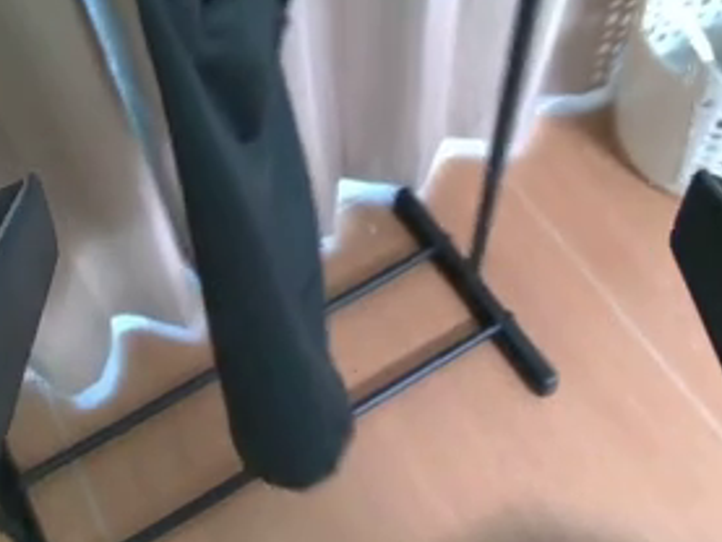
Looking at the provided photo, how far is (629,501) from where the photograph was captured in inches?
48.61

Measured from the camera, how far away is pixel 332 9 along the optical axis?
3.495 feet

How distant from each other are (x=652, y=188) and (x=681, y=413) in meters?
0.406

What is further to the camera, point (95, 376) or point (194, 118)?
point (95, 376)

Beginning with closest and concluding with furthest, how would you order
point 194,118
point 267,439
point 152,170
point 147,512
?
point 194,118, point 267,439, point 152,170, point 147,512

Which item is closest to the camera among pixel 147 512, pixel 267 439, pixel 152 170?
pixel 267 439

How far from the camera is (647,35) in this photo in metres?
1.252

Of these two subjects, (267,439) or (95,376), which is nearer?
(267,439)

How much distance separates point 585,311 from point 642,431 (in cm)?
20.6

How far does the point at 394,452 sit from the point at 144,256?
46.6 centimetres

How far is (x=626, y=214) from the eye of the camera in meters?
1.470

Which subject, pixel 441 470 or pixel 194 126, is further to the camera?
pixel 441 470

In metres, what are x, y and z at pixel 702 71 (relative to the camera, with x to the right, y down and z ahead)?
(0.463, -0.272, 1.173)

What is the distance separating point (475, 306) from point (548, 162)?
13.05 inches

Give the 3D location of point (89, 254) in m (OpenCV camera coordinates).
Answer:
(-0.380, -0.023, 1.171)

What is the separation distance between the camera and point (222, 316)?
497 millimetres

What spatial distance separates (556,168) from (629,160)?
12.7cm

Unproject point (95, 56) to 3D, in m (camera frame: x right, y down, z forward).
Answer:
(-0.265, -0.215, 0.827)

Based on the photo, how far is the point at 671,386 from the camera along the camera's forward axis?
4.325ft

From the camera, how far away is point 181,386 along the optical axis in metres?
1.321

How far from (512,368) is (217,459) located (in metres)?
0.470

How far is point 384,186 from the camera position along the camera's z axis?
1.457 meters

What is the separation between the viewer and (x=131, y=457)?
127.2 cm
